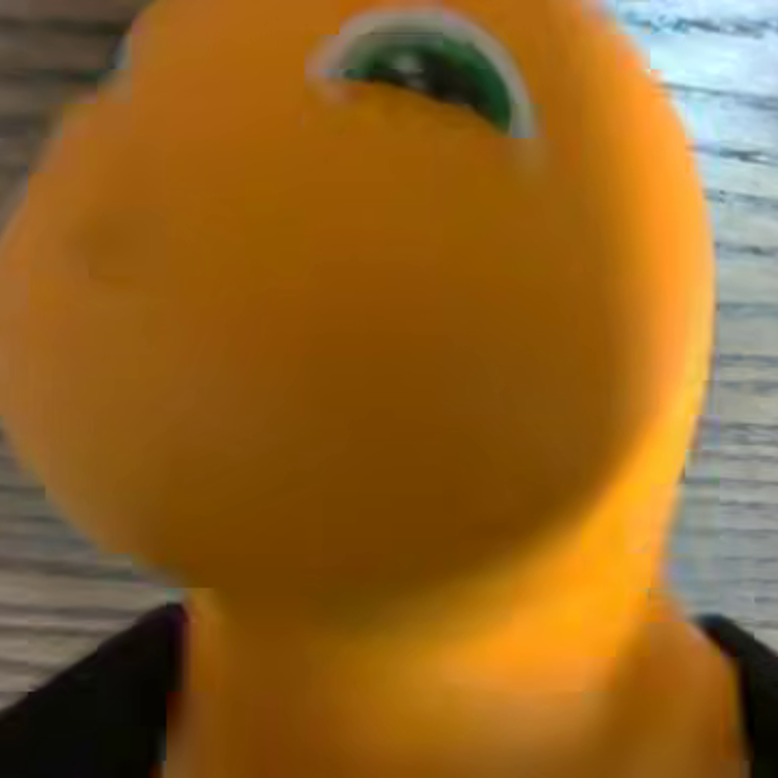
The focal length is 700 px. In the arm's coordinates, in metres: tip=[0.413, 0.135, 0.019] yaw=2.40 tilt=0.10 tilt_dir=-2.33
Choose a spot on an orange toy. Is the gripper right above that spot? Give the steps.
Orange toy: pixel (349, 284)
Where the gripper would land: (442, 520)
Gap right in the picture ~ -0.007 m
Gap up in the picture ~ 0.053 m
Picture right, in the arm's axes = (cos(yaw), sin(yaw)) = (cos(2.40), sin(2.40)) = (-0.737, 0.675)
Picture up, in the arm's axes = (-sin(yaw), cos(yaw)) = (-0.675, -0.737)
Move = gap right * picture right + gap up * picture up = -0.007 * (-0.737, 0.675) + 0.053 * (-0.675, -0.737) = (-0.031, -0.044) m
Goal = tip + move = (0.413, 0.135) + (-0.031, -0.044) = (0.382, 0.091) m
Distance to move = sqrt((-0.031)**2 + (-0.044)**2) = 0.054 m
Lined up (within 0.02 m)? 0.054 >= 0.02, so no
